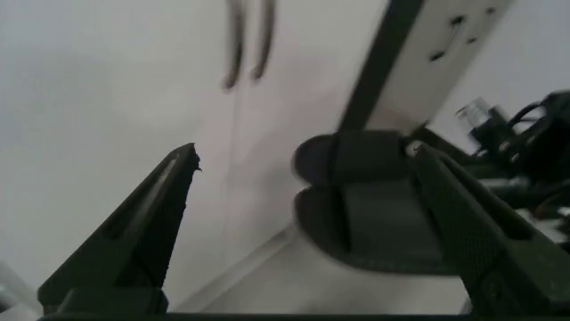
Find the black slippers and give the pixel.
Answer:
[374,214]

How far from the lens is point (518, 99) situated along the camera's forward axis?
0.885 meters

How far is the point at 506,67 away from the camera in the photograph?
0.881 meters

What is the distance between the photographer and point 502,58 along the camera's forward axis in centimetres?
88.0

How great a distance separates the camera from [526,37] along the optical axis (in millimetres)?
819
